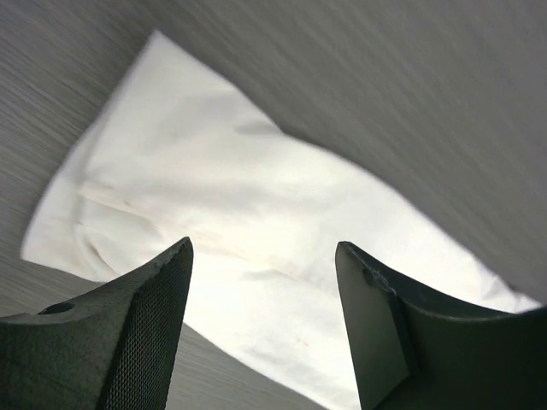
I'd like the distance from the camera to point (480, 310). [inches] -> 2.9 in
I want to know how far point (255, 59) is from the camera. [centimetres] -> 25.3 cm
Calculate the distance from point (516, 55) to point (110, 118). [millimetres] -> 365 mm
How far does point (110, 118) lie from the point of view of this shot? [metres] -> 0.236 m
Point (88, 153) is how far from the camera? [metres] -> 0.238 m
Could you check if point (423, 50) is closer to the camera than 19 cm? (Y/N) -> N
